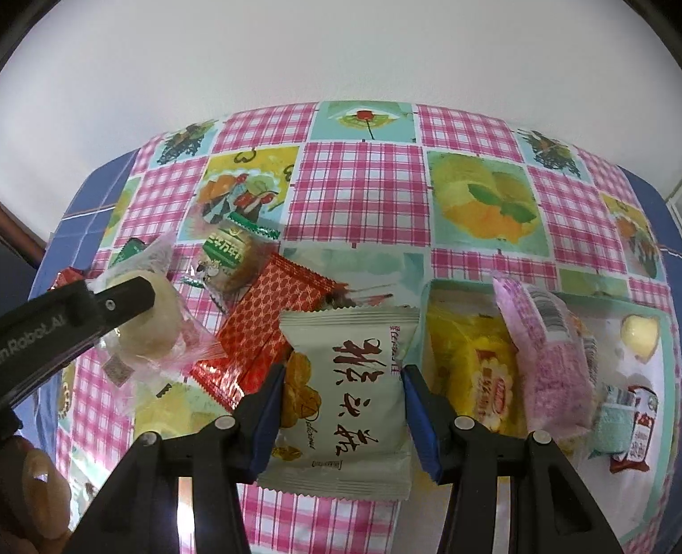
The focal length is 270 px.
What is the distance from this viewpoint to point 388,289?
0.203 metres

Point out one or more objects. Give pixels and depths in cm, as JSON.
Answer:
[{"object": "orange-red packet", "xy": [269, 323], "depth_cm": 18.9}, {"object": "green-labelled cake", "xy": [229, 261], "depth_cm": 20.4}, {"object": "pink packet", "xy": [545, 350], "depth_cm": 10.4}, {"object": "teal box", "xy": [430, 292], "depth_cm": 16.5}, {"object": "pale green snack packet", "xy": [345, 399], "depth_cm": 10.4}, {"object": "yellow packet", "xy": [470, 363], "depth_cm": 12.9}]

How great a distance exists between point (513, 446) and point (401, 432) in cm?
4.9

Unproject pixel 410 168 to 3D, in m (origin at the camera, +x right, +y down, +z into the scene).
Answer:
(0.067, -0.107, 0.247)

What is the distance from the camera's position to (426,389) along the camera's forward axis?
96mm

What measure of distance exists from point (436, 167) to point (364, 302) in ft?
0.509

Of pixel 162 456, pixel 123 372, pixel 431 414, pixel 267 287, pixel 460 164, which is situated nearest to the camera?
pixel 162 456

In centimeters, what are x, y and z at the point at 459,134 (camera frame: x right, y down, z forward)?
(13.5, -16.6, 26.3)

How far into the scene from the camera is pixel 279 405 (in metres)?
0.101

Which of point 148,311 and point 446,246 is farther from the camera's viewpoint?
point 446,246

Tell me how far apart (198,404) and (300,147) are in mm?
267

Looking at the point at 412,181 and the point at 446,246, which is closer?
the point at 446,246

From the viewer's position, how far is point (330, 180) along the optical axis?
25.1 centimetres

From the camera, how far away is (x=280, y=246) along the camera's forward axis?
0.229 meters

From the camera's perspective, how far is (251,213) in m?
0.247

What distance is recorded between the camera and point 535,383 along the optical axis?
0.103 metres

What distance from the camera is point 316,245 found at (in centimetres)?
22.5

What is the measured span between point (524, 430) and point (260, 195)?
289 mm
